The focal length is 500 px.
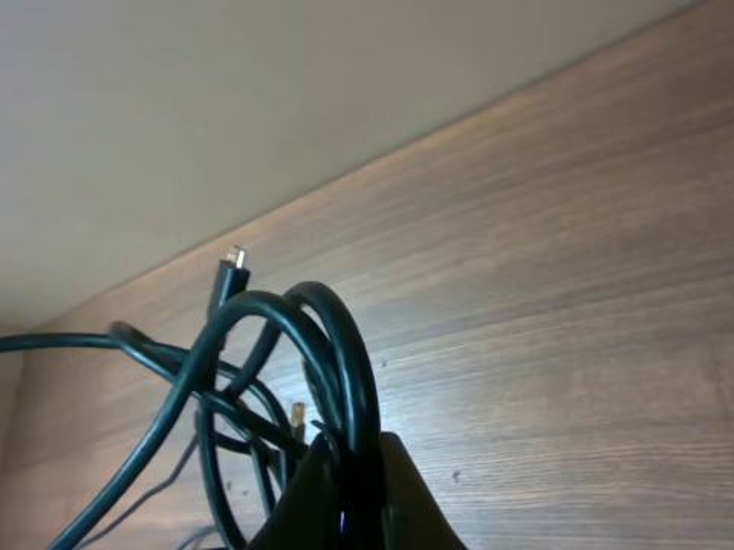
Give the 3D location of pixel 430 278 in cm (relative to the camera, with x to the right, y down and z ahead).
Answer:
(6.4, 0.4, 50.3)

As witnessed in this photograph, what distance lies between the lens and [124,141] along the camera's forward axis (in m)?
0.531

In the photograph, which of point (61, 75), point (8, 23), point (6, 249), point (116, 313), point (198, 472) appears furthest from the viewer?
point (116, 313)

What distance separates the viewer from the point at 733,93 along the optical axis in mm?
394

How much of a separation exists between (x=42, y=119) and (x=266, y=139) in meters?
0.224

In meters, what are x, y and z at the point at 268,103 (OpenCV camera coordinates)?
(-0.100, -0.174, 0.500)

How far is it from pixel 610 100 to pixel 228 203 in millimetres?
460

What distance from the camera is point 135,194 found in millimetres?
622

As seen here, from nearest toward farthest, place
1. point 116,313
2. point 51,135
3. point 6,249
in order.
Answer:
point 51,135
point 6,249
point 116,313

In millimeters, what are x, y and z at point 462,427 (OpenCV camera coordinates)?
(84, 134, 438)

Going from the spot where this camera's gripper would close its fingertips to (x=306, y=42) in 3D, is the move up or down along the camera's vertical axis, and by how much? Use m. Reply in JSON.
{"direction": "up", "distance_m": 0.241}

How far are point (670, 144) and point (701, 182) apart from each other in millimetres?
43

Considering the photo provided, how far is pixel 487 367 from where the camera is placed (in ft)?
1.449

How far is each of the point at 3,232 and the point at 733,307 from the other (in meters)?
0.830

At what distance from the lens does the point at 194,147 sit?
0.551m

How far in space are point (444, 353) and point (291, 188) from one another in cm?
30.5

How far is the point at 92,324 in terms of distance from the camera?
86.8 centimetres

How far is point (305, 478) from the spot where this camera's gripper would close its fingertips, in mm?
25

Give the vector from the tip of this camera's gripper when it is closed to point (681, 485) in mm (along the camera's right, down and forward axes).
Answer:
(216, 109, 244)

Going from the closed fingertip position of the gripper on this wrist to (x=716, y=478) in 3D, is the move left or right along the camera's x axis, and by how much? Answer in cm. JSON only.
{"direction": "right", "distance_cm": 23.4}

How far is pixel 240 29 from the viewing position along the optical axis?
41.9 cm

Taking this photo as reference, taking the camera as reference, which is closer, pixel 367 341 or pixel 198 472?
pixel 367 341

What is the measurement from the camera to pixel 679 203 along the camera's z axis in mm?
392

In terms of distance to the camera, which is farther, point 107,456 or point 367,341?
point 107,456

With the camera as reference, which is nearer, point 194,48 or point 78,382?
point 194,48

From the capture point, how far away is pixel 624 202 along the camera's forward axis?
1.369ft

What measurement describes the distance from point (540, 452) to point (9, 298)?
913mm
